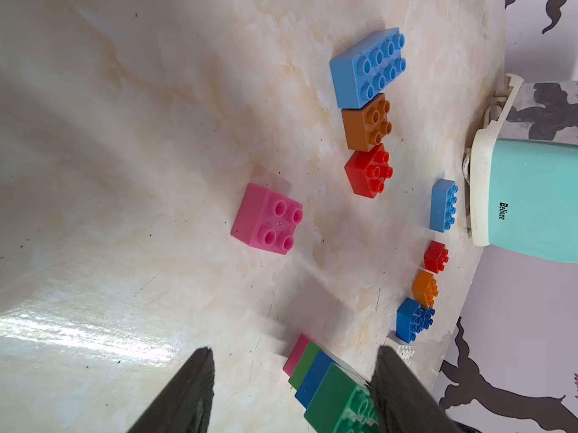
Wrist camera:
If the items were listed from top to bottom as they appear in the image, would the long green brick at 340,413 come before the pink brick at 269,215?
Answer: no
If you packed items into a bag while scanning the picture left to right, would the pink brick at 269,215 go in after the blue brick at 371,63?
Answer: no
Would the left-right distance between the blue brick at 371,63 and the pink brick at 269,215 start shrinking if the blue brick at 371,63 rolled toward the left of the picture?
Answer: yes
